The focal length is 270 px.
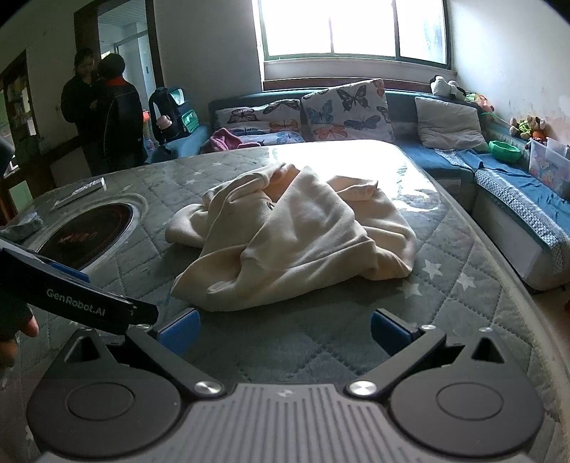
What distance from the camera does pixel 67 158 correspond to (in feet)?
5.866

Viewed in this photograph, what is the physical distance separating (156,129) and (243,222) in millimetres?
1421

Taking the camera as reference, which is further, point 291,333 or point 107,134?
point 107,134

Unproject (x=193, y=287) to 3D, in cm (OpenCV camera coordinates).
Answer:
(-7.9, 3.5, 22.1)

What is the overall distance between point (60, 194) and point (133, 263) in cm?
61.7

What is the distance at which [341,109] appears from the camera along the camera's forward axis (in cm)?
158.4

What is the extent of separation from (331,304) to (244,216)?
0.113 m

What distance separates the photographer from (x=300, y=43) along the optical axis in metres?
2.012

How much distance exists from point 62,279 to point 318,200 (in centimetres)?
24.0

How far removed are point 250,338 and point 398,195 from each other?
0.927ft

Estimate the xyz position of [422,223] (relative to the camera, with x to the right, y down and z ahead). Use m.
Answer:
(0.168, -0.029, 0.293)

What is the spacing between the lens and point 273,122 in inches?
64.28

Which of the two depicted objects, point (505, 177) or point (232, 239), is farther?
point (505, 177)

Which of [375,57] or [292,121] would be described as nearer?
[292,121]

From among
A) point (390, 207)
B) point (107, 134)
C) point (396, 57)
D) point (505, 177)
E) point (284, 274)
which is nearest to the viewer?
point (284, 274)

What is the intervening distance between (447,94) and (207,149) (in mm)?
1872

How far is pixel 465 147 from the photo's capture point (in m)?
1.465

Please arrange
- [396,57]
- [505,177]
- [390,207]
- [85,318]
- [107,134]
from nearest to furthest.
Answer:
[85,318] < [390,207] < [505,177] < [107,134] < [396,57]

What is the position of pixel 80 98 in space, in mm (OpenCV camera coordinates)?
(-1319, -963, 1123)

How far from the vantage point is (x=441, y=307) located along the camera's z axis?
0.637ft

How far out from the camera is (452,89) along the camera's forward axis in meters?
1.527

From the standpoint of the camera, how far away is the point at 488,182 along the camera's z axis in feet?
3.686

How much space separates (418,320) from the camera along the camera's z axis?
7.43 inches
